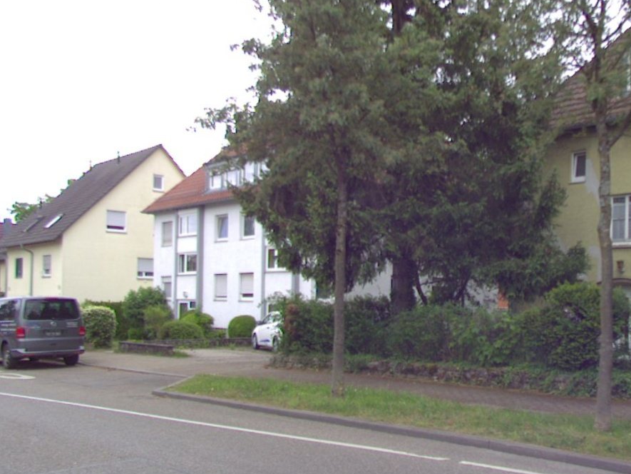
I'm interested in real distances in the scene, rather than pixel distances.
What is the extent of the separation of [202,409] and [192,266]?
87.1ft

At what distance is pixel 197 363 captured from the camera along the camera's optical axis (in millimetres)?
20688

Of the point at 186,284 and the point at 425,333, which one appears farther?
the point at 186,284

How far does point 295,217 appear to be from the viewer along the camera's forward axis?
60.5 feet

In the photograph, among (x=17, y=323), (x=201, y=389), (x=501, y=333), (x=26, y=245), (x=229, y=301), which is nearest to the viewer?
(x=501, y=333)

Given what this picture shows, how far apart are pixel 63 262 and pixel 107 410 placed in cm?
3435

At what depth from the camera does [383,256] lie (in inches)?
614

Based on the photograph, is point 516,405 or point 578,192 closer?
point 516,405

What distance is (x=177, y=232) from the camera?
37.7 metres

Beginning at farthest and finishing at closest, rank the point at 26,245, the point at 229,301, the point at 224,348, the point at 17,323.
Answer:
the point at 26,245 → the point at 229,301 → the point at 224,348 → the point at 17,323

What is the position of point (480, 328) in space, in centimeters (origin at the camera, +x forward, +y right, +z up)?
(1324, 315, -169)

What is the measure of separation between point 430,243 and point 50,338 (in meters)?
11.2

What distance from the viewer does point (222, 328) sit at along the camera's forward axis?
34267 millimetres

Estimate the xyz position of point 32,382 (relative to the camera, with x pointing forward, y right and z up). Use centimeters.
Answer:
(1673, -625, -320)

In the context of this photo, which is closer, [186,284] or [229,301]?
[229,301]

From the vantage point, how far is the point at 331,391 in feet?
38.2

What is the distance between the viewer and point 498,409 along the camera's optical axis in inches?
403

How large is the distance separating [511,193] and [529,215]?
3179 mm

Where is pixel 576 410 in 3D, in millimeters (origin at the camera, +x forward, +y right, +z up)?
(9757, 3755, -2429)

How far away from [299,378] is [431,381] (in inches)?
120

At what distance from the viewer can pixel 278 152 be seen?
39.9 feet

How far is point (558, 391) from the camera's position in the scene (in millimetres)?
11438

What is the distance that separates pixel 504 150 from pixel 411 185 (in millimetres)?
2860
